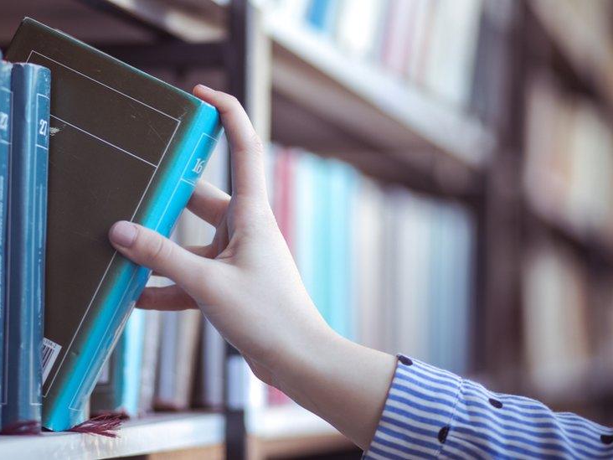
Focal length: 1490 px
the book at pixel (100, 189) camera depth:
859mm.
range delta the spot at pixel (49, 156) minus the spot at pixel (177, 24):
-280mm.
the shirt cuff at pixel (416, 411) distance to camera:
946mm.
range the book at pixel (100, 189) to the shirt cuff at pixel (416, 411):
255mm.
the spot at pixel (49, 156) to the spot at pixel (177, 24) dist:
310mm.
